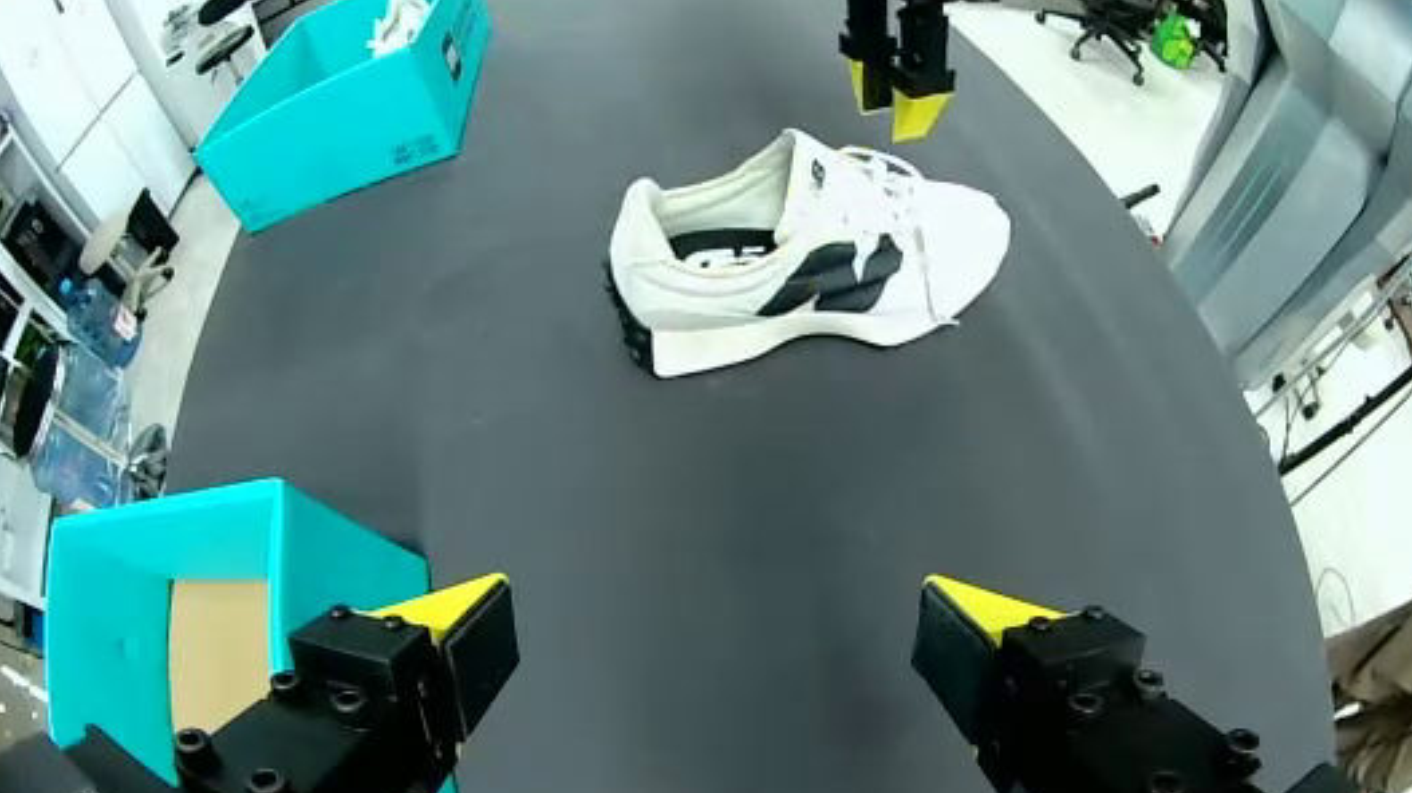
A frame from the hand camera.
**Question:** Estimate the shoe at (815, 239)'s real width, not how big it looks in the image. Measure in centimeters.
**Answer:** roughly 13.2 centimeters

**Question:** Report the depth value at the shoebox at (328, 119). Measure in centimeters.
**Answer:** About 42.1 centimeters from the camera.

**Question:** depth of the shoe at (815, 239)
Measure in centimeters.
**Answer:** Somewhere near 31.5 centimeters.

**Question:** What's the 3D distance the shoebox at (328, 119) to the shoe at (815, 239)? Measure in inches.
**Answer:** ~19.2 inches

